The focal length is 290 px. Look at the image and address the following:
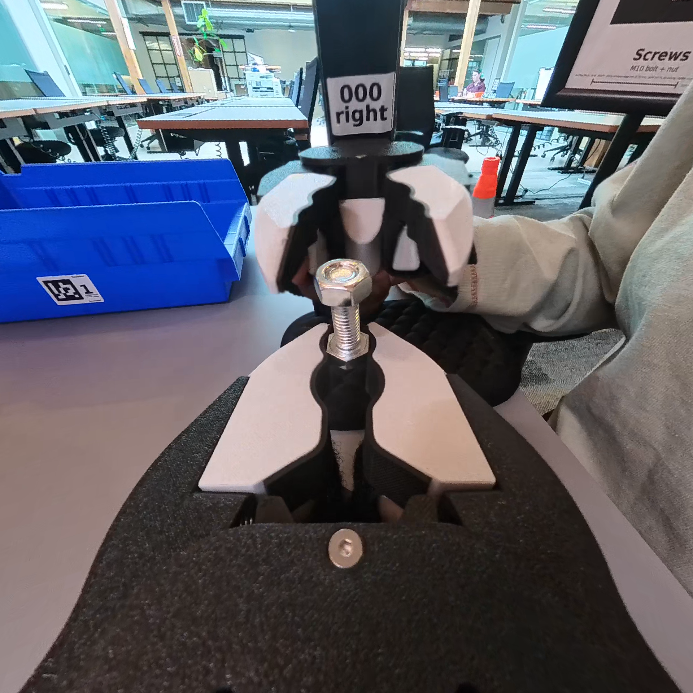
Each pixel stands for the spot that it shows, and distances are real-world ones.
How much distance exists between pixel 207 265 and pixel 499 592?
30.1 cm

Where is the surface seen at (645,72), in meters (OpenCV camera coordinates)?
(0.414, -0.380, 0.403)

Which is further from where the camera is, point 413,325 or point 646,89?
point 646,89

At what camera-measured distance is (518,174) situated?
2753 mm

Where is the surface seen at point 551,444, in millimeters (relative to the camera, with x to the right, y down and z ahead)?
(131, 63, 186)

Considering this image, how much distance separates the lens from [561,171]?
3.947 m

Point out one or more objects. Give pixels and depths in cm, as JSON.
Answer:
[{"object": "table", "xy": [112, 375], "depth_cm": 23.2}]

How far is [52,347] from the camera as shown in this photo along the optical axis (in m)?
0.258

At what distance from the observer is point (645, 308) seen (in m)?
0.187

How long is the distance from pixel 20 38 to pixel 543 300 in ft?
24.135

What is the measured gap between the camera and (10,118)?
191.5 centimetres

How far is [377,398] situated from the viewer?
0.095 m

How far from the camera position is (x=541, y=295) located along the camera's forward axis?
9.61 inches

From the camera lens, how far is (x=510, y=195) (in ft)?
9.371

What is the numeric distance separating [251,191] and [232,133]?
1.745 feet

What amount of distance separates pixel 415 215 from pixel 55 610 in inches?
8.92

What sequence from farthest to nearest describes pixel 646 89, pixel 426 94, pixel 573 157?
pixel 573 157, pixel 426 94, pixel 646 89

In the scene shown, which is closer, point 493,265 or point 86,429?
point 86,429
